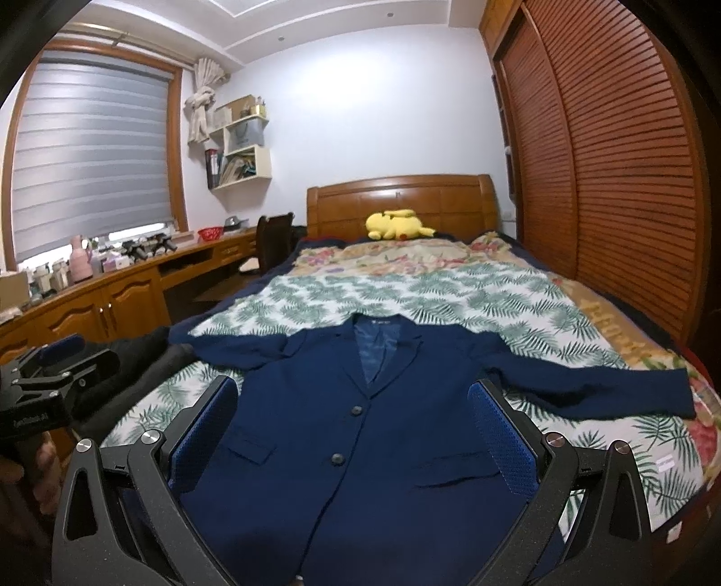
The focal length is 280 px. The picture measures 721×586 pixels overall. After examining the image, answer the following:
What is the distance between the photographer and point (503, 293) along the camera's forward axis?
0.781 meters

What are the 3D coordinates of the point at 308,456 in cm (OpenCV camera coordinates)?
(-6.0, 20.9, 32.3)

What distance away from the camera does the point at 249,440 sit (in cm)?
34.4

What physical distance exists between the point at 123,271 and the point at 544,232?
84.62 inches

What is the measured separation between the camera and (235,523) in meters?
0.213

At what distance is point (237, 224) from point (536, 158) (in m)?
2.393

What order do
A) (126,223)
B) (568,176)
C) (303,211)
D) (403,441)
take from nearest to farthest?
(403,441) < (568,176) < (126,223) < (303,211)

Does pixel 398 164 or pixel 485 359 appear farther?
pixel 398 164

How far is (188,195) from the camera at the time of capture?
6.149 ft

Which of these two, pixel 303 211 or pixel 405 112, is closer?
pixel 405 112

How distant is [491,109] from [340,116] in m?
1.240

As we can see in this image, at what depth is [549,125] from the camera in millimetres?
879

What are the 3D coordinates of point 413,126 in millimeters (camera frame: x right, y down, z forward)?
(473, -1354, 1839)

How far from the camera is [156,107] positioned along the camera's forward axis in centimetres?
136.6

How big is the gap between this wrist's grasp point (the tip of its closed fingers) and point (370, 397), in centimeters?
35.0

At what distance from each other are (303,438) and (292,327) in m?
0.459

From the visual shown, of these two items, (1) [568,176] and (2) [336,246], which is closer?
(1) [568,176]

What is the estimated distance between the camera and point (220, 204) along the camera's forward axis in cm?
225.8

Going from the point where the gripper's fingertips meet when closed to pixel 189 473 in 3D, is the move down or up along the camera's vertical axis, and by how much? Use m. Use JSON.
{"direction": "down", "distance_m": 0.017}

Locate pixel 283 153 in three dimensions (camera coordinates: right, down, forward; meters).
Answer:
(-0.604, -1.259, 2.114)

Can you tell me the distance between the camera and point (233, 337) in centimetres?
68.8

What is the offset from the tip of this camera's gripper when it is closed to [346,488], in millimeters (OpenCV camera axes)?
(-8, 183, 139)

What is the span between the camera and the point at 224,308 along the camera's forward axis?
3.450 feet

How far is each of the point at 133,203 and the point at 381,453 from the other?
210.7 cm

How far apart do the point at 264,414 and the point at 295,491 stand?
167mm

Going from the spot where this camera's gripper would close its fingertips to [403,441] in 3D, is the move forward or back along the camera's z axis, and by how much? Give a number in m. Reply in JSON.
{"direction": "forward", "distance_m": 0.204}

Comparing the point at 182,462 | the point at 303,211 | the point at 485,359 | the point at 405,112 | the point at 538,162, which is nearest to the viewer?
the point at 182,462
